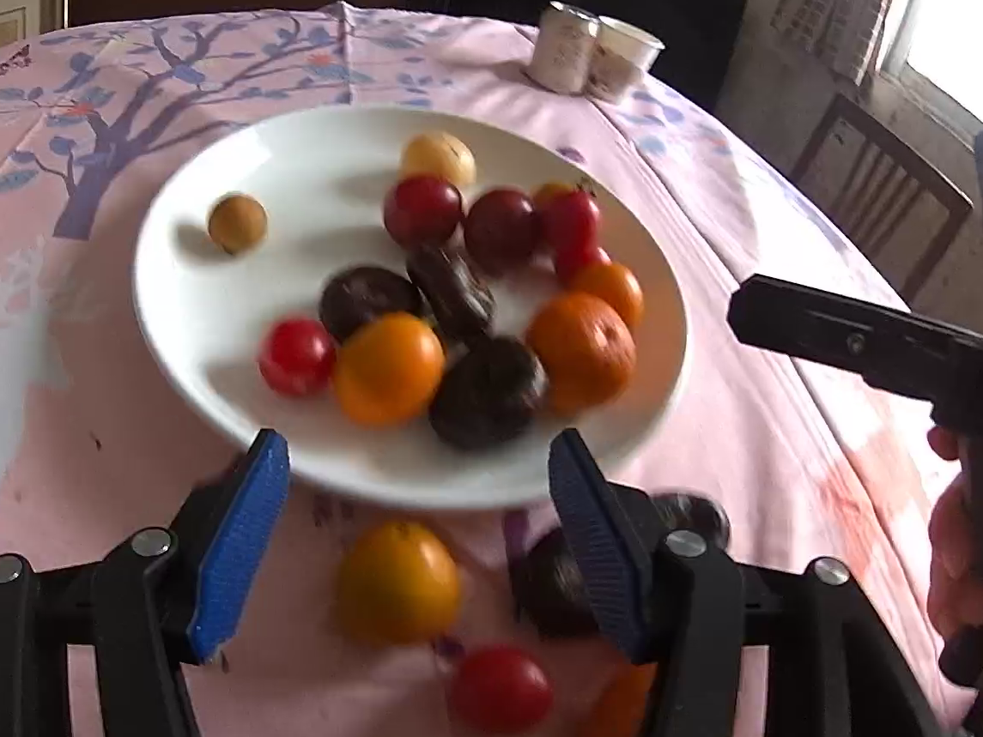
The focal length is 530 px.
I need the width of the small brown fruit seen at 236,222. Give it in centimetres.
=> 2.7cm
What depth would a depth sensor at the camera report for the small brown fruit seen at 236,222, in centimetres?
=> 22.9cm
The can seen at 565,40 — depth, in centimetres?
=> 47.4cm
